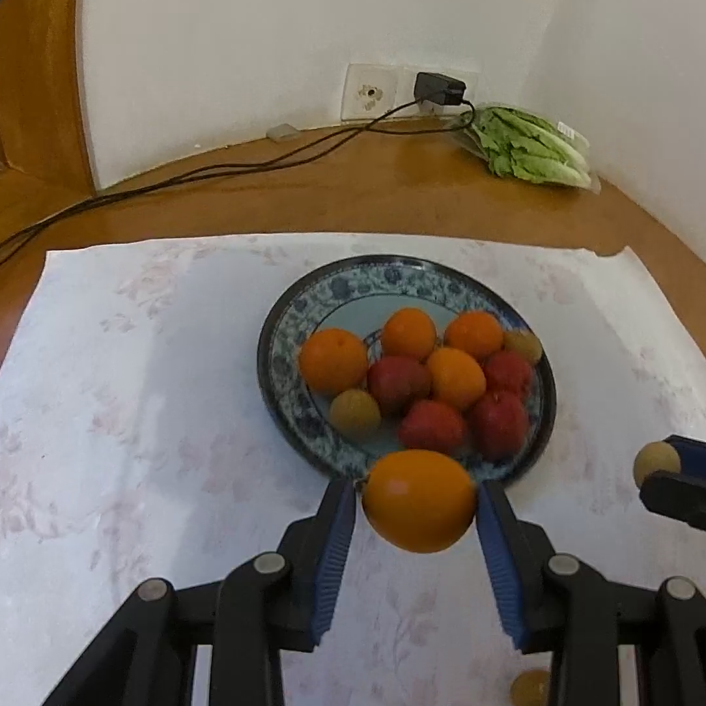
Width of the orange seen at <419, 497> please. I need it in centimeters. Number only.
3.3
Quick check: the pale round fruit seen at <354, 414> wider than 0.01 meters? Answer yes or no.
Yes.
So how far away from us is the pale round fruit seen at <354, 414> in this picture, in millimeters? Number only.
191
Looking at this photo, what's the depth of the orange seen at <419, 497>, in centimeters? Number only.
10.9
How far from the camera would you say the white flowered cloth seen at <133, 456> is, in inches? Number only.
6.6
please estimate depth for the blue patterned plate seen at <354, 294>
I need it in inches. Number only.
10.1
